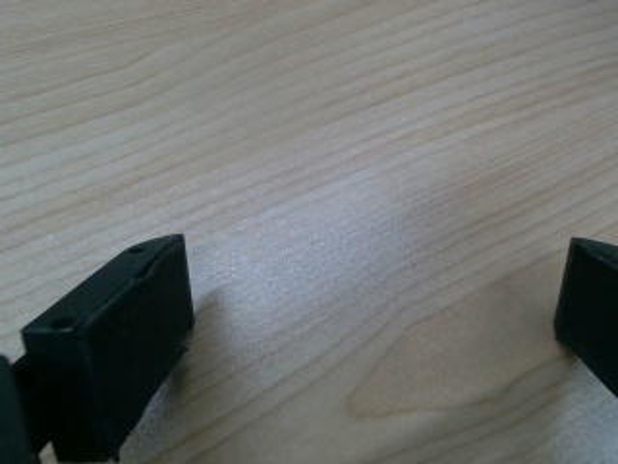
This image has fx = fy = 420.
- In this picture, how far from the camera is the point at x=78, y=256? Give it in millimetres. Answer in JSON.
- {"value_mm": 109}
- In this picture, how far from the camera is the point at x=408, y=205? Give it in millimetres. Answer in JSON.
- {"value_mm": 112}
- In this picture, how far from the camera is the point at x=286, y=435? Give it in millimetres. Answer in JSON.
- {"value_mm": 87}
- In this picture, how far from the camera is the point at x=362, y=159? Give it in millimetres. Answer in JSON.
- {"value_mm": 119}
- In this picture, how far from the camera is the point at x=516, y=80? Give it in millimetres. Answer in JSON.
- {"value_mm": 132}
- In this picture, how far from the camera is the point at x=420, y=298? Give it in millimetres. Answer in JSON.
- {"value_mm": 100}
